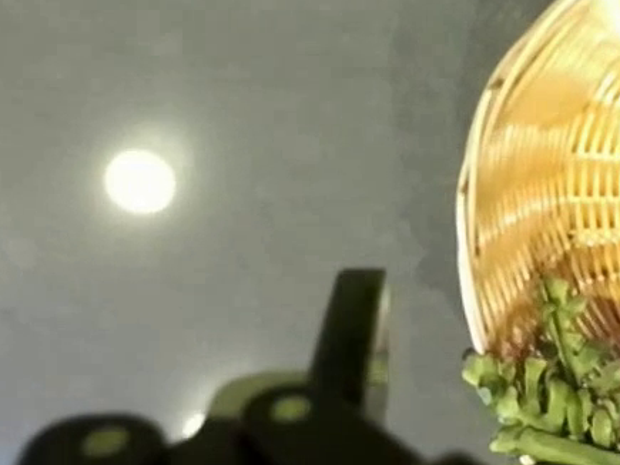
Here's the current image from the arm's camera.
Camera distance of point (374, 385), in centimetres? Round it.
The depth is 13 cm.

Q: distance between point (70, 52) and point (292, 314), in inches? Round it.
Somewhere around 5 in.

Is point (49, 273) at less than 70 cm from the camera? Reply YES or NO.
YES.

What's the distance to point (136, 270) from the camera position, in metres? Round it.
Approximately 0.42 m.

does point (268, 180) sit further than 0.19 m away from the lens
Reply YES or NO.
YES.

